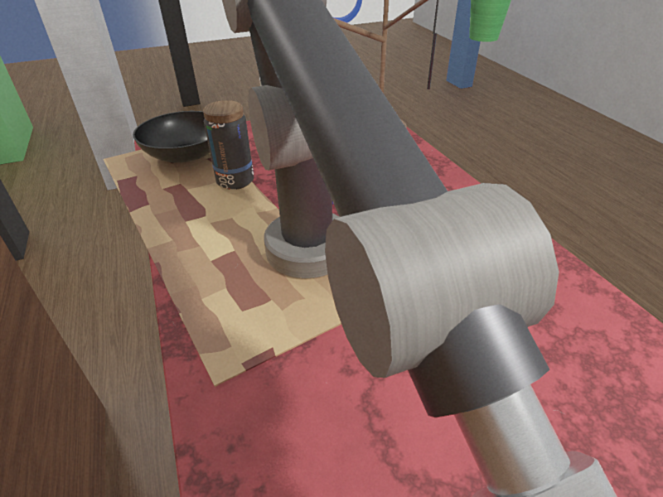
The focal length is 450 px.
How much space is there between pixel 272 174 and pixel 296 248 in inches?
10.62

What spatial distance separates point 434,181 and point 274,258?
0.347m

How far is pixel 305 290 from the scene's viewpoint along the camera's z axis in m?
0.569

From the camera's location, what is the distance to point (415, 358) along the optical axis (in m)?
0.224

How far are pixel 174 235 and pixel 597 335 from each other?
1.879ft

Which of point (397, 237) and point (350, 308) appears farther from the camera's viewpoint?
point (350, 308)

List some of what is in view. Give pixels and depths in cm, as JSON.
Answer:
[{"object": "jar", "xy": [229, 144], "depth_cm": 70.4}, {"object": "bowl", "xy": [174, 136], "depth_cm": 89.9}]

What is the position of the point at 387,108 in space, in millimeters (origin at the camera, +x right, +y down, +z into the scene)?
(39, -98, 309)

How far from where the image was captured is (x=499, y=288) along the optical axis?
8.75 inches

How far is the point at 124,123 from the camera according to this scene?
7.233ft

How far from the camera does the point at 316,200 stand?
1.769 feet

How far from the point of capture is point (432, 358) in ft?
0.740

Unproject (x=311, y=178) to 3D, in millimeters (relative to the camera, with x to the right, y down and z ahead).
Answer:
(-24, -81, 517)

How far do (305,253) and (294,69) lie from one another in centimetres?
26.6

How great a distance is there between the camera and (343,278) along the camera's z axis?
0.845 ft

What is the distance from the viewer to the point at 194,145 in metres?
0.783

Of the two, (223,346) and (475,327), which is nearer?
(475,327)

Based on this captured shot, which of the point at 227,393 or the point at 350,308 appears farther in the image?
the point at 227,393
